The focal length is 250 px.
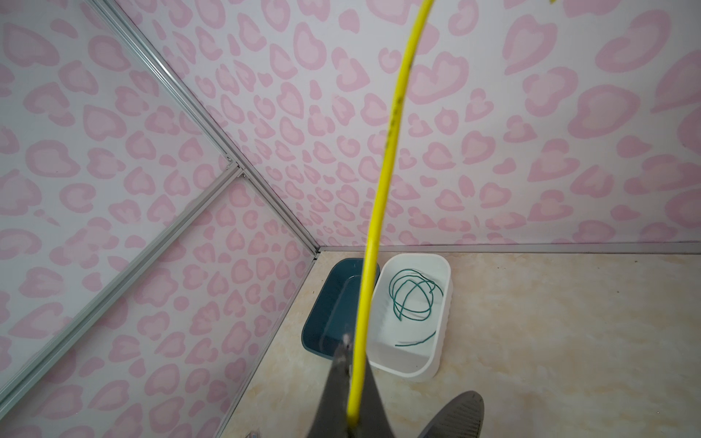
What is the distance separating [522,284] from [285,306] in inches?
28.07

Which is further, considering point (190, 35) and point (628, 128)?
point (190, 35)

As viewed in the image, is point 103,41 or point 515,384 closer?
point 515,384

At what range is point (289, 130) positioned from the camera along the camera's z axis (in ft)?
2.024

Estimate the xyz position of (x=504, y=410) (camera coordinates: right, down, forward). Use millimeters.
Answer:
(238, 272, 374)

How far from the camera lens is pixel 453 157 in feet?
1.578

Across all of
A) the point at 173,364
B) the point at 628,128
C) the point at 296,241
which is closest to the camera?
the point at 628,128

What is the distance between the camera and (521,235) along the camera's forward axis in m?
0.535

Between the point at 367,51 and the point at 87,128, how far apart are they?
618 millimetres

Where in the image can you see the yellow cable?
(379, 197)

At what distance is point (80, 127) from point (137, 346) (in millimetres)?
473

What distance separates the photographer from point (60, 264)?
1.622 feet

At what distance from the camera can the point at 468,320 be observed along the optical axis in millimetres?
485

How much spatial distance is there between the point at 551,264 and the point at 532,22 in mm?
388

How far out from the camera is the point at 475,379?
16.43 inches

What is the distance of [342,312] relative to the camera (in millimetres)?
660

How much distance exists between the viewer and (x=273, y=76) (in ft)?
1.741

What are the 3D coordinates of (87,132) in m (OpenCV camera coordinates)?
(-0.570, -0.181, 0.534)
